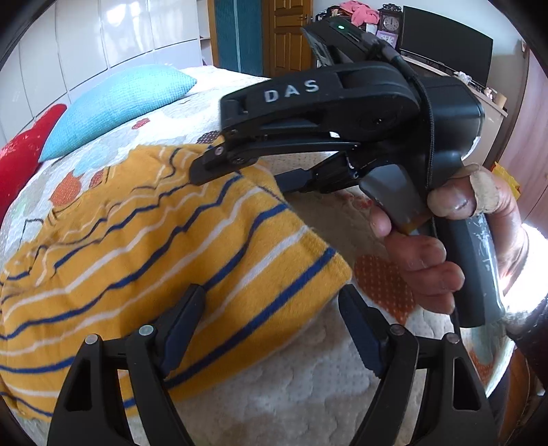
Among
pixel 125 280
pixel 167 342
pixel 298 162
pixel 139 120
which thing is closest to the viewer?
pixel 167 342

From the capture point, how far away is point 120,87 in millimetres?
296

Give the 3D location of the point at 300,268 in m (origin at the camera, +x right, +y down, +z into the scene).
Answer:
(0.016, 0.020, 0.109)

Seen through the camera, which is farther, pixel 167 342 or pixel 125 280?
pixel 125 280

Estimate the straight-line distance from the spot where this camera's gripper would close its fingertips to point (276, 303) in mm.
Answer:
29

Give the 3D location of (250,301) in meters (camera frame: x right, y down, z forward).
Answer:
(-0.010, 0.037, 0.104)

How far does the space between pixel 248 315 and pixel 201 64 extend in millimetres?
2178

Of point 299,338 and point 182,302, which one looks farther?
point 299,338

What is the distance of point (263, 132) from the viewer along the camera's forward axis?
0.262 feet

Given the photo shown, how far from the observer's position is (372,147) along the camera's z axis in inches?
3.36

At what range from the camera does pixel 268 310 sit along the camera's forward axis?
10.1cm

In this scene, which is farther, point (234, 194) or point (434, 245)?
point (234, 194)

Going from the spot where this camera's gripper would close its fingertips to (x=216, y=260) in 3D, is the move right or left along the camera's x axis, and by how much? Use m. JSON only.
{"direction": "left", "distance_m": 0.032}

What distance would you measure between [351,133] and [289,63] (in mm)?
2819

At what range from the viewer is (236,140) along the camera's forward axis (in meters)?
0.088

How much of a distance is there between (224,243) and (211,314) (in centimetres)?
4.3

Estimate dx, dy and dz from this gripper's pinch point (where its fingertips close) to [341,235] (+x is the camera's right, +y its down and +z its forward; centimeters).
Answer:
(5.7, -3.0, 3.2)

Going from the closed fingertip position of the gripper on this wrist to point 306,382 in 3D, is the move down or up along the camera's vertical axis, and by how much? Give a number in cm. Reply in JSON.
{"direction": "down", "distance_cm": 5.4}

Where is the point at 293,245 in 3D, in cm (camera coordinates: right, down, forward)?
(1.2, 0.9, 11.4)

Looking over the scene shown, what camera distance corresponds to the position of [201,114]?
0.316m

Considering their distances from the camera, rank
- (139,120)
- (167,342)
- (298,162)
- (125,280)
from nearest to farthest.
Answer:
(167,342), (125,280), (298,162), (139,120)

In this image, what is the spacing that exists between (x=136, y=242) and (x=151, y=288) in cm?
4.0

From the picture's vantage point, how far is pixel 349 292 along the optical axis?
3.94 inches

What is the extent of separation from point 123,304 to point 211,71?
0.945 m

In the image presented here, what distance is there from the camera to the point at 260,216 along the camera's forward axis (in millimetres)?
125

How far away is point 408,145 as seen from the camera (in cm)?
6.8

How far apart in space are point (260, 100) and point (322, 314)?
124 mm
